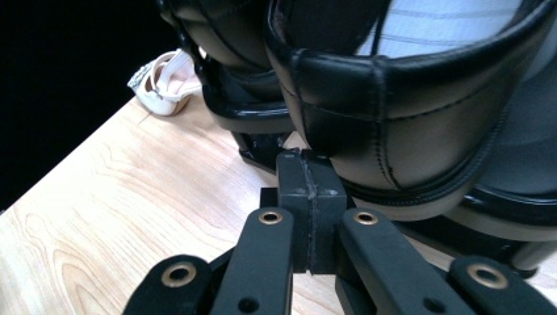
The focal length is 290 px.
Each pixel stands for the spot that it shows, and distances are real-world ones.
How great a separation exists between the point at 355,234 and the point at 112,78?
1085 millimetres

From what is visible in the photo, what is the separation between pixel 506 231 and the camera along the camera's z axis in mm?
131

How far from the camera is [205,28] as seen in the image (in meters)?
0.146

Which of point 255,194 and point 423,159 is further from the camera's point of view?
point 255,194

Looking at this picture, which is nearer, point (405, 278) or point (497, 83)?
point (405, 278)

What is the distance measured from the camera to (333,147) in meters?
0.100

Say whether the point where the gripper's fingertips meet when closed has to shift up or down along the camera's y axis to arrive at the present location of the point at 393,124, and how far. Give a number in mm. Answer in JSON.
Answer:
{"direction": "up", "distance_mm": 18}

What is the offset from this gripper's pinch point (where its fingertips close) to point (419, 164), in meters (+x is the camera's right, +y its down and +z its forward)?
(0.049, -0.003, 0.003)

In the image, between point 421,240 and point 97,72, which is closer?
point 421,240

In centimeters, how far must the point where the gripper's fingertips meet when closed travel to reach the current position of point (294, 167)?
1.2

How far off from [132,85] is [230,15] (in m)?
0.364

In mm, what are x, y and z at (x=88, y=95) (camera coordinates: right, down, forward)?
(-612, -201, 919)

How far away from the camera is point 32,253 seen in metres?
0.336

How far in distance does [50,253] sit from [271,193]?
36.0cm

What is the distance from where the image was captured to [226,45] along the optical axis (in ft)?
0.503

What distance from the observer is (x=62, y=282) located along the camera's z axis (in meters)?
0.300

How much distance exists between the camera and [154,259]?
0.285m

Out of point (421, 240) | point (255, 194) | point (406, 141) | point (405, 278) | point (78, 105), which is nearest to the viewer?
point (405, 278)

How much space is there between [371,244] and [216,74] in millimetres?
215

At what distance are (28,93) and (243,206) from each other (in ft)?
2.937

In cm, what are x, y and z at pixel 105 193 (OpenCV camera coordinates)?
(-21.9, 4.6, 36.2)

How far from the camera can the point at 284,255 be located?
6.1cm

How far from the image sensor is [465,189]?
0.424 ft

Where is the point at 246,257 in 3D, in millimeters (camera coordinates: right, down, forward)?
(-7, 21, 60)

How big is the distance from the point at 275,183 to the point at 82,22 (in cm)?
88.9

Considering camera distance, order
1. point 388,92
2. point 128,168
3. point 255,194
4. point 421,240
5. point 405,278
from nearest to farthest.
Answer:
point 405,278 < point 388,92 < point 421,240 < point 255,194 < point 128,168

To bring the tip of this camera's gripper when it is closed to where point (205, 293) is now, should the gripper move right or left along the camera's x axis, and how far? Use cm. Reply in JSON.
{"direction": "left", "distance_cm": 2.3}
